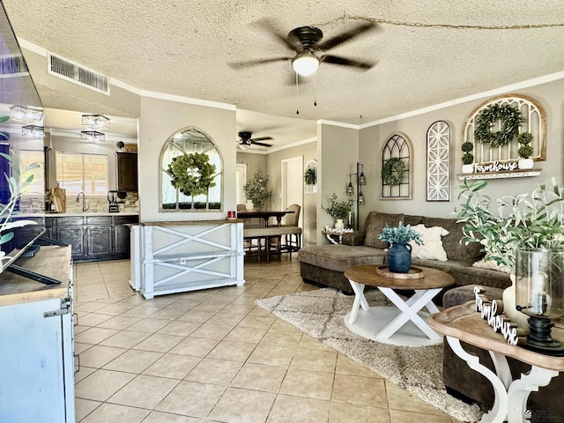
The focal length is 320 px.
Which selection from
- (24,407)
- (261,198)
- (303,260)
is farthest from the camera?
(261,198)

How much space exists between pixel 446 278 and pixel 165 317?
2.72 metres

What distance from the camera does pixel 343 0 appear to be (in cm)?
217

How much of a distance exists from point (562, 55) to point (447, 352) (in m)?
3.06

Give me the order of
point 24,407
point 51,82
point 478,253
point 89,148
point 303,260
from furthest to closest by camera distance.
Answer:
point 89,148, point 303,260, point 478,253, point 51,82, point 24,407

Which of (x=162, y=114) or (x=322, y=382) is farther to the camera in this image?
(x=162, y=114)

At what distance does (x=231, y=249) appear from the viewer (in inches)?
176

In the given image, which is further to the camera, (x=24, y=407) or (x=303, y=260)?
(x=303, y=260)

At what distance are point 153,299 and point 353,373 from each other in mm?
2631

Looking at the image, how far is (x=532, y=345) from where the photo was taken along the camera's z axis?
46.2 inches

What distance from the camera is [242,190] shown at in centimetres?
883

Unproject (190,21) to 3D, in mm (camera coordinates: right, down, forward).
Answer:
(-699, -1455, 2438)

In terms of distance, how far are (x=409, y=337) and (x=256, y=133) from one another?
5.30 meters

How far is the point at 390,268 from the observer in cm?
294

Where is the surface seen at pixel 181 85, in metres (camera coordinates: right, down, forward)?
(-1.20, -1.50, 3.79)

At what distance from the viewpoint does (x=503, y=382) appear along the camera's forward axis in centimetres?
148

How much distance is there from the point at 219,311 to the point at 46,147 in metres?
5.37

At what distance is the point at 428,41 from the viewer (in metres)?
2.74

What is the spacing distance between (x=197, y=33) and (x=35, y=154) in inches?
60.0

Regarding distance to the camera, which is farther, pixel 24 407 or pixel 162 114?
pixel 162 114

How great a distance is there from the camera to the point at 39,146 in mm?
2176

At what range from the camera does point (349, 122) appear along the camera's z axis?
5.64 m

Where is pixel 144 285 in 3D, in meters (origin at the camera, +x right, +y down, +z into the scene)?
(-1.67, 0.91, 3.87)
